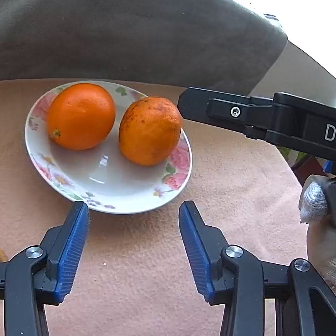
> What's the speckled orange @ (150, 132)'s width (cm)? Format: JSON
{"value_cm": 6.0}
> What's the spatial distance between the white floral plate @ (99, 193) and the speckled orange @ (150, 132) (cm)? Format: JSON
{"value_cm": 7.3}
